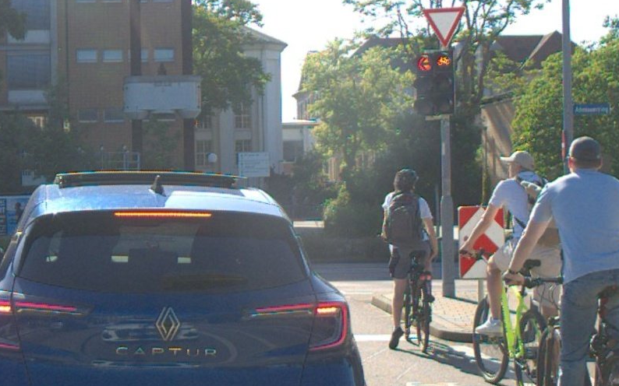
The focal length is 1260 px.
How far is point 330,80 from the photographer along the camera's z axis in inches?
3148

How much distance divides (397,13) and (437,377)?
6388 centimetres

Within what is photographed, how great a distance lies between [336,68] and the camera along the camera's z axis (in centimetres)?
8024

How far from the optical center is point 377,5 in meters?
72.7

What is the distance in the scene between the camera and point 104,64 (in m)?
78.6

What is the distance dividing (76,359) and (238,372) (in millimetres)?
632

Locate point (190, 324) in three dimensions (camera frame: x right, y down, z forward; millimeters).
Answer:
(-451, 476, 4770)

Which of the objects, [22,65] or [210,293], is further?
[22,65]

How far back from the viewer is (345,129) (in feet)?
253

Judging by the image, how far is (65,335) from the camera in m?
4.77

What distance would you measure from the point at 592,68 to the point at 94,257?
42.9 metres

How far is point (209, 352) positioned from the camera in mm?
4857

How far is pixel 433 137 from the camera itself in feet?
132

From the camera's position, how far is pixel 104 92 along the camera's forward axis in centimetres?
7852

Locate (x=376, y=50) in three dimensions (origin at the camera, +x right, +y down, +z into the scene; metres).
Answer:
(3.87, -7.93, 74.73)

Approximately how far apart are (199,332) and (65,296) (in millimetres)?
538

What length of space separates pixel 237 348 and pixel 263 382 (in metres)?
0.16

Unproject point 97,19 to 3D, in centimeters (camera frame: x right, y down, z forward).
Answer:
(-1337, -1047, 7848)

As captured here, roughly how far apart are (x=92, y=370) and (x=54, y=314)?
0.27 meters
